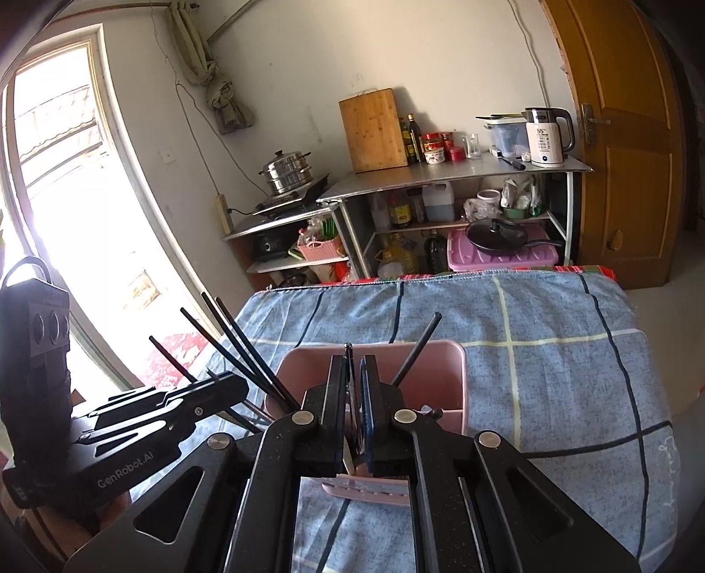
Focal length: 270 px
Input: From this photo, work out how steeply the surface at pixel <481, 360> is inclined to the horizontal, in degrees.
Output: 0
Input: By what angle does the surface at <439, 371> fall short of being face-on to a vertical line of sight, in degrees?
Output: 73
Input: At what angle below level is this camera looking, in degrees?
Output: 32
